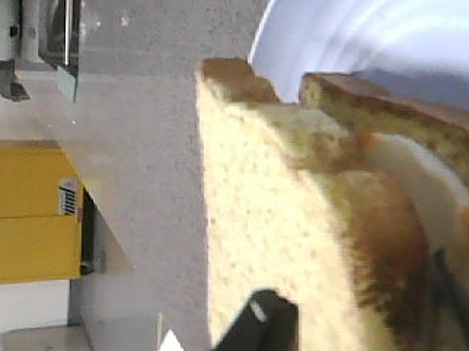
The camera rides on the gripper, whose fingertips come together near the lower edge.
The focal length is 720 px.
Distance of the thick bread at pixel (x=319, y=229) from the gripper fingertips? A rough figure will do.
about 0.04 m
